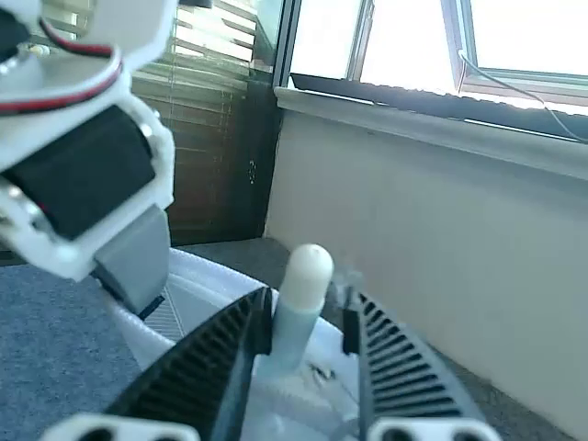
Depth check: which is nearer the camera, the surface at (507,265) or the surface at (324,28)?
The surface at (507,265).
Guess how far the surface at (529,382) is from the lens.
~444 mm.
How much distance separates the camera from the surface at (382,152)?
~553 mm.
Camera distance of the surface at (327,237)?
~663 mm.
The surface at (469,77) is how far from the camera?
~936 mm.
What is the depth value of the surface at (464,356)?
~498 mm.
